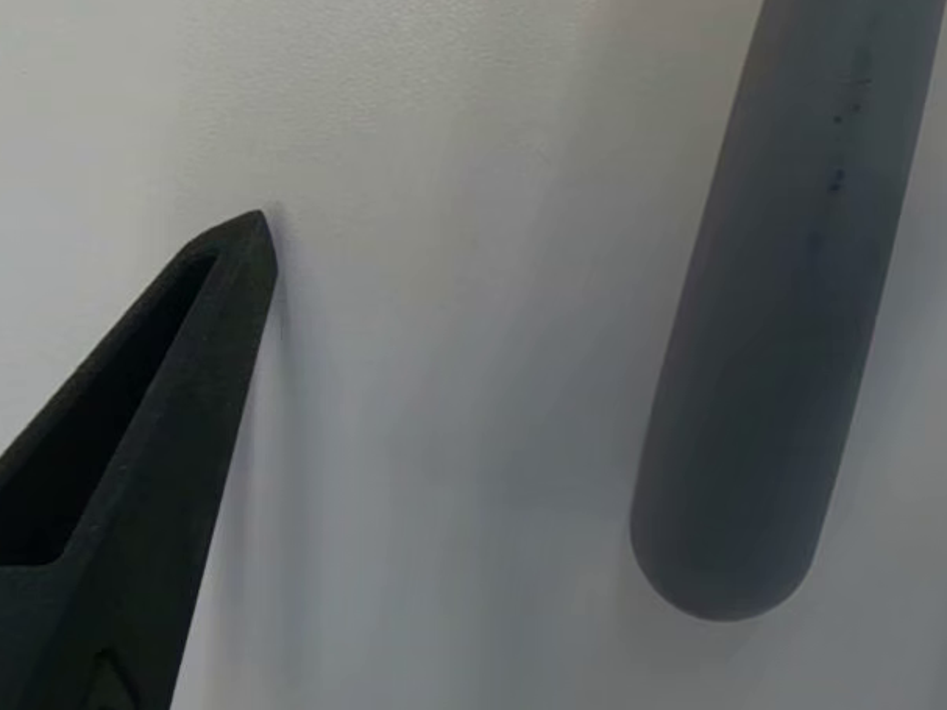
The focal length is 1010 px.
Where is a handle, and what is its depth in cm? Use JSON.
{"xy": [787, 272], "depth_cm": 10.8}
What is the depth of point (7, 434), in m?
0.140
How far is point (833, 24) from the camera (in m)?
0.101
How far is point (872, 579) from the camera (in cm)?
14.5
